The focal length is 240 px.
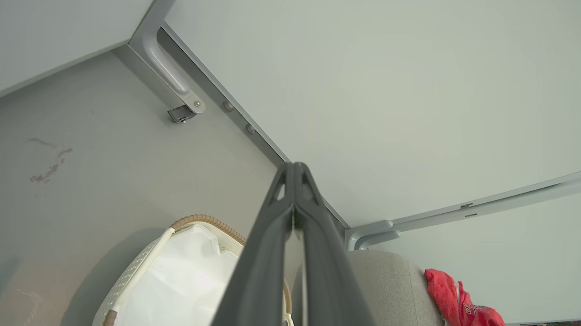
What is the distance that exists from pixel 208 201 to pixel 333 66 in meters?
0.45

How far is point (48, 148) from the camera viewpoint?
382 mm

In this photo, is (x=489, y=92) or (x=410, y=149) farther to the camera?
(x=410, y=149)

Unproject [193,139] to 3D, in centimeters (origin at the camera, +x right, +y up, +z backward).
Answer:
(-25.5, 6.3, -62.1)

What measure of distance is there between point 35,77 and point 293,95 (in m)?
0.51

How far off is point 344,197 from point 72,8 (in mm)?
822

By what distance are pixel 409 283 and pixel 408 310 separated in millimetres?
64

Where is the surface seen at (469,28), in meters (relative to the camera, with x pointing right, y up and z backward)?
(0.355, 0.268, -0.450)

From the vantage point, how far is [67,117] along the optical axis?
416mm

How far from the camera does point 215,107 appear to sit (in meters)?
0.73

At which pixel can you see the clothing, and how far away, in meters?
[466,315], 0.497 meters

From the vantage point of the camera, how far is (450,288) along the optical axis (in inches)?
21.74

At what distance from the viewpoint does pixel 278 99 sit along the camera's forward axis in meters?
0.66

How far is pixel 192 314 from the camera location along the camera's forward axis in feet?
1.39

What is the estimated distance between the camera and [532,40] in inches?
17.08

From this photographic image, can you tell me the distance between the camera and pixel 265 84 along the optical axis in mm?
633

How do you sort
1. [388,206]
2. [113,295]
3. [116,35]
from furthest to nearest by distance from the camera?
[388,206] > [116,35] > [113,295]
